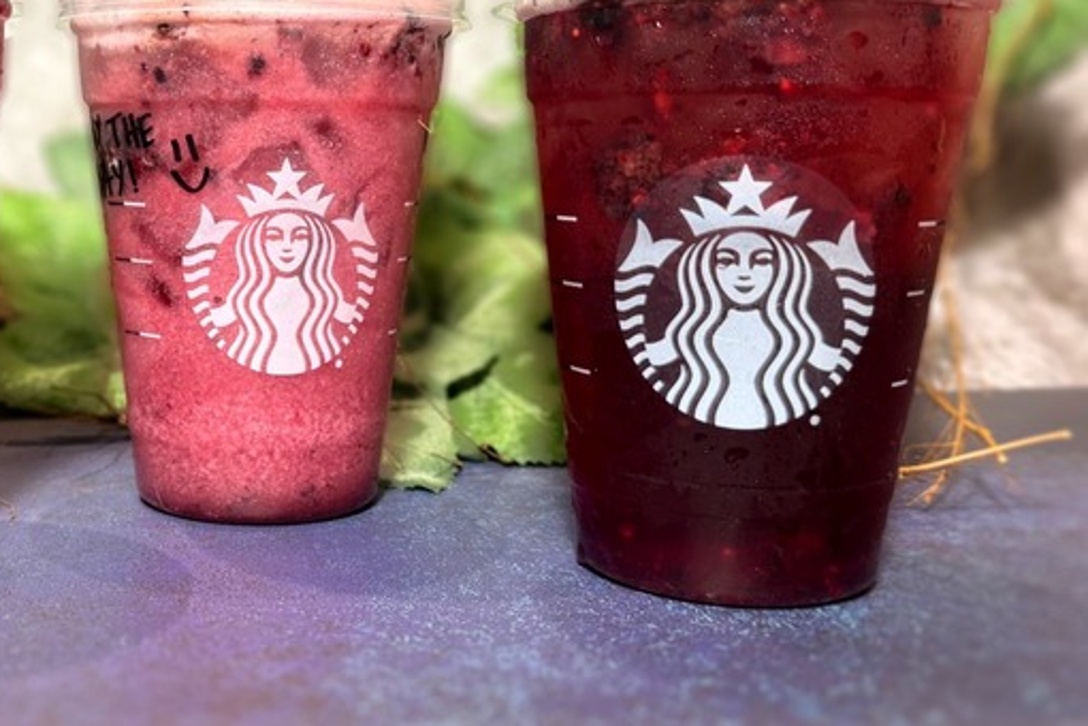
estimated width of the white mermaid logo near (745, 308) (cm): 5.0
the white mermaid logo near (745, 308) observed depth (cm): 44.7
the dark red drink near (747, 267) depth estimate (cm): 44.6
